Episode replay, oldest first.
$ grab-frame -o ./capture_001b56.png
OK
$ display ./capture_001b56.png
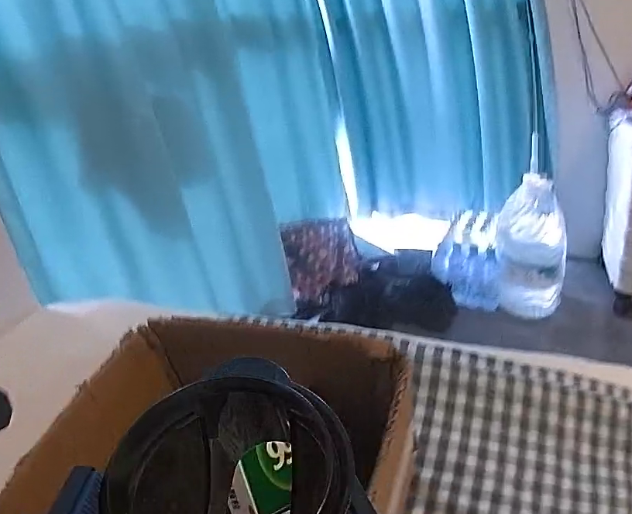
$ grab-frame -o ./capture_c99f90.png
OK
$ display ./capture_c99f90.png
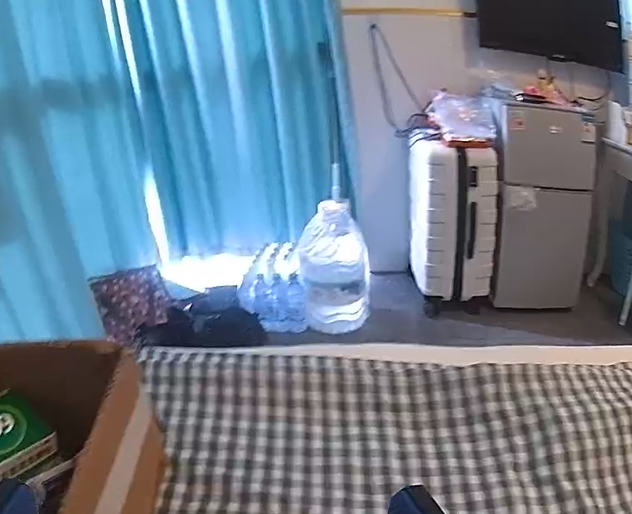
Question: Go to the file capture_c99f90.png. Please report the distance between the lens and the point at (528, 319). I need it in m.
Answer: 1.73m.

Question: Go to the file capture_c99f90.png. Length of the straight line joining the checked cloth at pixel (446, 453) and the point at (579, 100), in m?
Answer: 1.93m.

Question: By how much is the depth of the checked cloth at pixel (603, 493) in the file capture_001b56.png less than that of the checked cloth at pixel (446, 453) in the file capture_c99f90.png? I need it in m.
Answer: 0.10m.

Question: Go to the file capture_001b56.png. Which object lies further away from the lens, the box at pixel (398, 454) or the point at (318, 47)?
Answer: The point at (318, 47).

